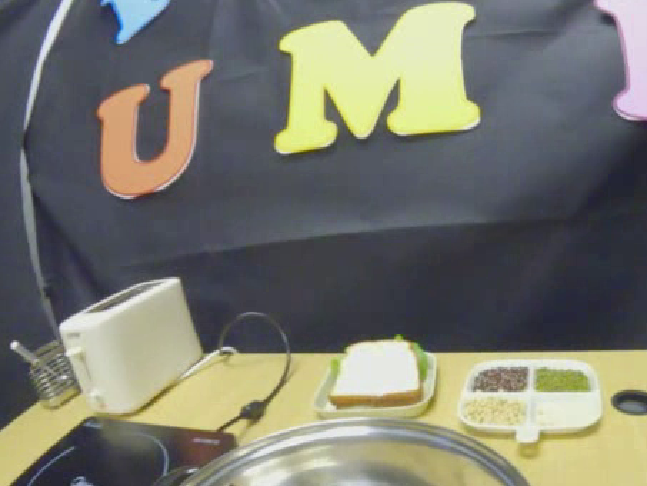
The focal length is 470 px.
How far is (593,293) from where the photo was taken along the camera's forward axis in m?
0.646

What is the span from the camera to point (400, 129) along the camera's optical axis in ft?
2.528

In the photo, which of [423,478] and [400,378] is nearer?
[423,478]

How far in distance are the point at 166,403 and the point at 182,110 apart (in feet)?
2.087

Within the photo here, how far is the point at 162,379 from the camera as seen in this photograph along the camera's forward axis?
689mm

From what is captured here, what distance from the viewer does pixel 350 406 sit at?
1.644ft

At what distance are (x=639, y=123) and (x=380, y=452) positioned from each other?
2.167 feet

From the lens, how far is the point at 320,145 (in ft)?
2.718

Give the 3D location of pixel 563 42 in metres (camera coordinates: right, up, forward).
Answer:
(0.342, 0.411, 0.635)

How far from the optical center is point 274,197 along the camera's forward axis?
0.864m

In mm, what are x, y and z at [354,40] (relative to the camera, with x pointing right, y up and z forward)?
(16, 433, 793)

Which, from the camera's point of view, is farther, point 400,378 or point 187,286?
point 187,286

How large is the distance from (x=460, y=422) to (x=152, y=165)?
830 millimetres

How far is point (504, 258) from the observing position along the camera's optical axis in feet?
2.319

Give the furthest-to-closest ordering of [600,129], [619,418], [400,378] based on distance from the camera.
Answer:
[600,129], [400,378], [619,418]

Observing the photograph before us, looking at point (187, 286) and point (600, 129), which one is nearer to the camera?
point (600, 129)

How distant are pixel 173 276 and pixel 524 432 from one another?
779 mm

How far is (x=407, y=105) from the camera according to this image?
762 millimetres

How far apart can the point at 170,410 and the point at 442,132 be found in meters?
0.642

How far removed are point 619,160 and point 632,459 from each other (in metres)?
0.529

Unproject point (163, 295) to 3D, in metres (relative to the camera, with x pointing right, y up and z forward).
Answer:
(-0.272, -0.077, 0.734)

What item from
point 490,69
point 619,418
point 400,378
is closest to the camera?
point 619,418

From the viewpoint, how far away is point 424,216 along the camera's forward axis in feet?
2.493
